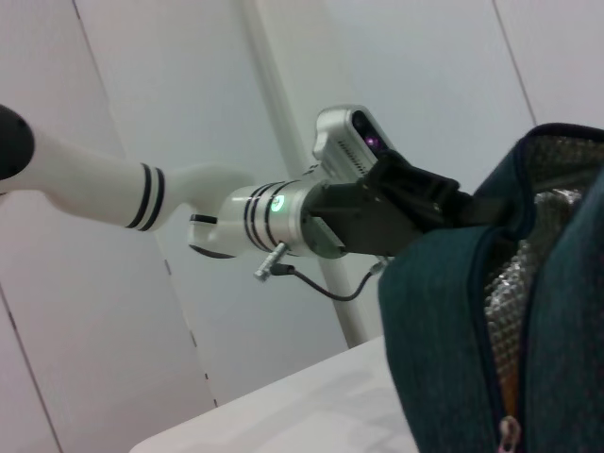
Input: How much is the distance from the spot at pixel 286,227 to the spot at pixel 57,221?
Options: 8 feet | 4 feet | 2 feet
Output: 4 feet
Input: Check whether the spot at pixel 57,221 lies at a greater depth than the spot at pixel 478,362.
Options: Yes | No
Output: Yes
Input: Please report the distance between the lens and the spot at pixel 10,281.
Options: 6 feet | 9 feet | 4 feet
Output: 4 feet
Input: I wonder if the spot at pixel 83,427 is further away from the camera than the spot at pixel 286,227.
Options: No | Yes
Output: Yes
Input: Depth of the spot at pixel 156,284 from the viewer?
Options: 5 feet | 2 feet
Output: 5 feet
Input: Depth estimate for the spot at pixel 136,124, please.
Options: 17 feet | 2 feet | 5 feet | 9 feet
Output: 5 feet
